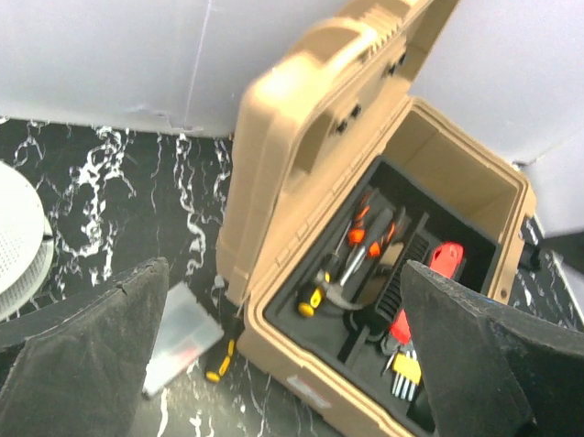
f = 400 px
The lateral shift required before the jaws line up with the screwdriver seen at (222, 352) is 0.080m left.
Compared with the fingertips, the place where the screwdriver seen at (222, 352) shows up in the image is lower.
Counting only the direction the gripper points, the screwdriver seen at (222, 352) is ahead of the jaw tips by 0.106m.
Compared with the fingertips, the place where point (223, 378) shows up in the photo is lower.
